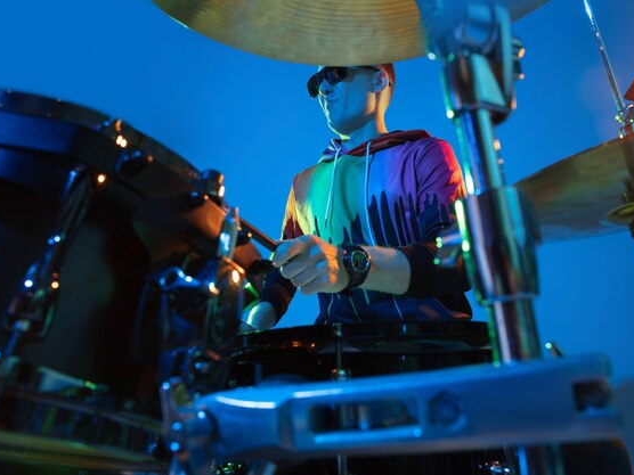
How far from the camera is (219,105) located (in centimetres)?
224

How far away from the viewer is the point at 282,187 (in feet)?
6.65

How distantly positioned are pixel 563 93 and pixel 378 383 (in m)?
1.68

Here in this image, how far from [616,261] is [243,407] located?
1498 millimetres

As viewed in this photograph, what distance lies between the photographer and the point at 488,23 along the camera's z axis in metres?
0.39

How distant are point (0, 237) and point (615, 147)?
33.6 inches

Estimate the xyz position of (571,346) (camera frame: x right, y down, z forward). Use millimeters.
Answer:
(711, 305, 1560)

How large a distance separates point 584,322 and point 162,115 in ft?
5.51

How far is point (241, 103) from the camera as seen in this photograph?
7.33ft

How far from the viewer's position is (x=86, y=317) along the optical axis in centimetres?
48

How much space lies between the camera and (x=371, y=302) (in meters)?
1.04

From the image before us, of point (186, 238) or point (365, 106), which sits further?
point (365, 106)

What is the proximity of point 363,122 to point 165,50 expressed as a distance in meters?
1.34

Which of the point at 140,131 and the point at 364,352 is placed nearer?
the point at 140,131

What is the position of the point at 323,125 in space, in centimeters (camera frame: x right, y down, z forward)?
(2, -42, 211)

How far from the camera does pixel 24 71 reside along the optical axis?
2252 millimetres

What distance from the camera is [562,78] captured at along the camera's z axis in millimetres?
1772

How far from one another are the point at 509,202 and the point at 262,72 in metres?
2.03

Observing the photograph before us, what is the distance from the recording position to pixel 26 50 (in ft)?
7.41

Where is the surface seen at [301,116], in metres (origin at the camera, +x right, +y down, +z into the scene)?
(-0.06, -0.46, 2.16)

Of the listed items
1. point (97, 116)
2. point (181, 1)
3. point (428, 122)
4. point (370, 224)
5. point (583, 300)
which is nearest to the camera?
point (97, 116)

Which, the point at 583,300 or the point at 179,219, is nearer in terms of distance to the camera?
the point at 179,219

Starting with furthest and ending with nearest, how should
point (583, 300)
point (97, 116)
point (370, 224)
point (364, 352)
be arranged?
1. point (583, 300)
2. point (370, 224)
3. point (364, 352)
4. point (97, 116)
